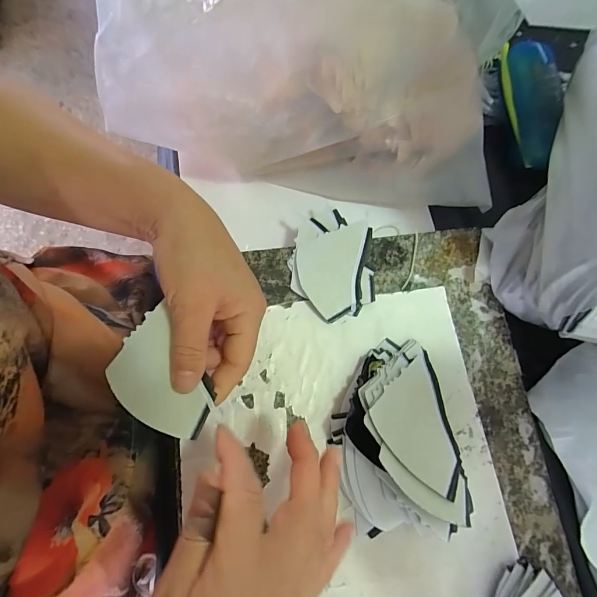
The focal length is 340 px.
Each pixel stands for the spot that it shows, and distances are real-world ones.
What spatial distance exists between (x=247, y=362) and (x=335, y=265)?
0.404 ft

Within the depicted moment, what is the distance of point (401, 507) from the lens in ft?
0.81

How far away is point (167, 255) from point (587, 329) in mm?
289

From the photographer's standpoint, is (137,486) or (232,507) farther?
(137,486)

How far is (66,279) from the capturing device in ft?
1.25

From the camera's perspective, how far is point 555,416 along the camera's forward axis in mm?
260

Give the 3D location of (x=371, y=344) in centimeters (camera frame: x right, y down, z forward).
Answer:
(6.5, 4.0, 30.4)

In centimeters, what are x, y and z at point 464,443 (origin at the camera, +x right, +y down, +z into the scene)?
(13.7, 12.0, 28.5)

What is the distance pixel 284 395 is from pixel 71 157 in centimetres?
23.2

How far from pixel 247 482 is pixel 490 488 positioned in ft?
0.69

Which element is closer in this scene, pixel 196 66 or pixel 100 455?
pixel 196 66

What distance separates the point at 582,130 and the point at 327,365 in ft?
0.97

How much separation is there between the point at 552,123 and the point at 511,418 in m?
0.31

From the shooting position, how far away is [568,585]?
26.0cm

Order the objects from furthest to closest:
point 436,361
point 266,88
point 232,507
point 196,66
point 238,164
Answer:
point 238,164
point 436,361
point 266,88
point 196,66
point 232,507

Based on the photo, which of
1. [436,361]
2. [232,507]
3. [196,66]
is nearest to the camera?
[232,507]

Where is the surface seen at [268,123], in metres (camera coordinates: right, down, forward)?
(-0.024, -0.139, 0.273)

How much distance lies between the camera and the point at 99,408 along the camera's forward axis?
1.006ft

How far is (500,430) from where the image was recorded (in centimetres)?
28.8

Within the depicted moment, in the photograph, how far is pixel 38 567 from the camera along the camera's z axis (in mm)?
283

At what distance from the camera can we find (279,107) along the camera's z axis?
26.2 cm

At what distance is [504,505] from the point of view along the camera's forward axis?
274 millimetres
